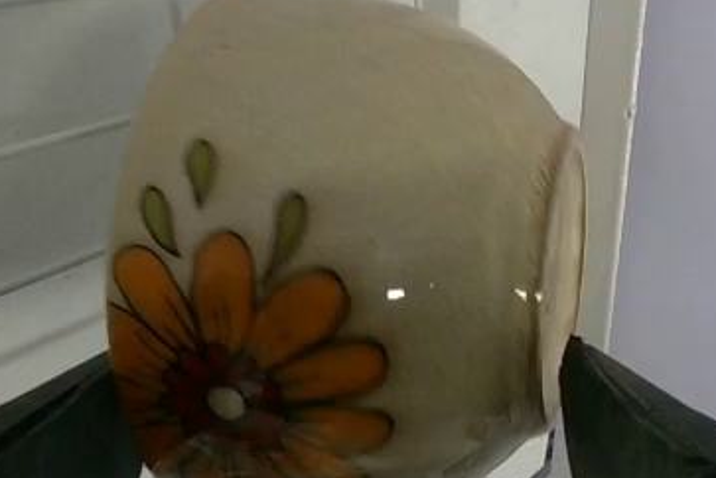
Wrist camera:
Q1. Viewing this image upside down (turned, not mirrored), which side of the cream mug at (352, 210) is the orange flower at (233, 384) on, right or left?
A1. right

Q2. Suppose each object is pasted where the other one was. Is the orange flower at (233, 384) now to the left or right of the cream mug at (352, 210)?
A2. right

Q3. When handing tools across in bottom-to-top image order, which of the cream mug at (352, 210) or the orange flower at (233, 384) passes over first?
A3. the orange flower

